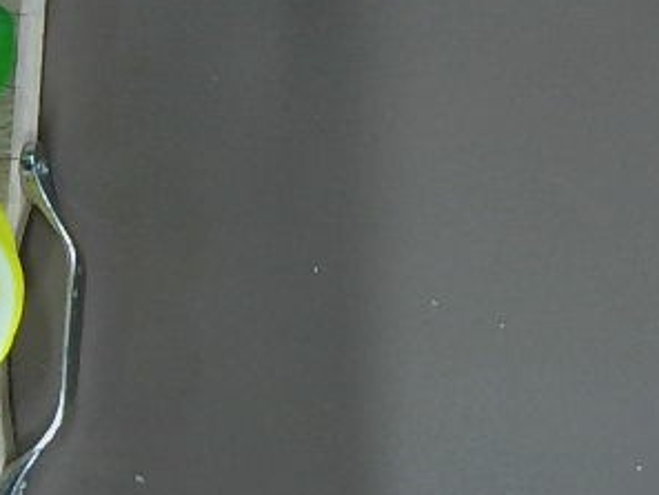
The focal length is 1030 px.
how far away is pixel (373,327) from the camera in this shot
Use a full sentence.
Along the camera's viewing axis, pixel (373,327) is 330mm out.
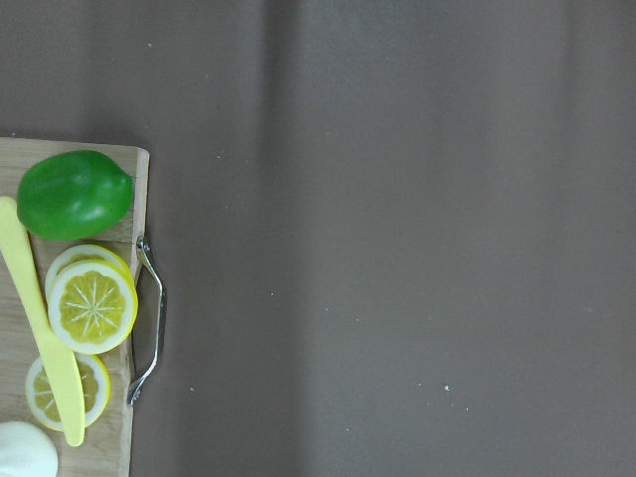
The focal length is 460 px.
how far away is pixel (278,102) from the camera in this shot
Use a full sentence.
Along the camera's viewing axis, pixel (278,102) is 315mm out.
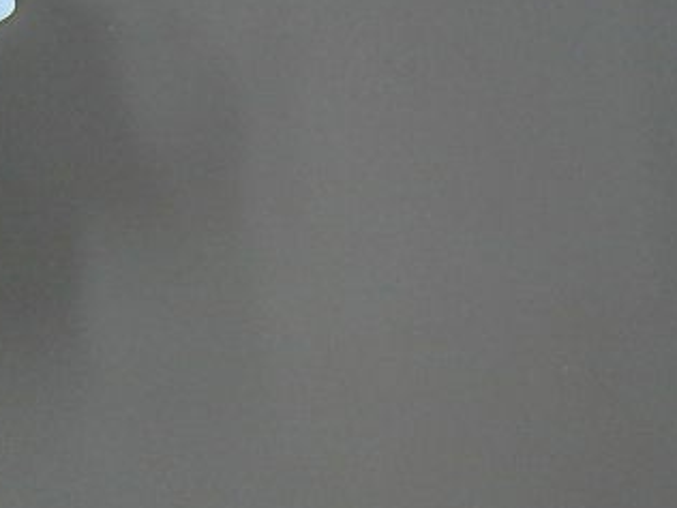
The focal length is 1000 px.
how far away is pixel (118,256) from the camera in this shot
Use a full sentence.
Along the camera's viewing axis, pixel (118,256) is 329mm out.
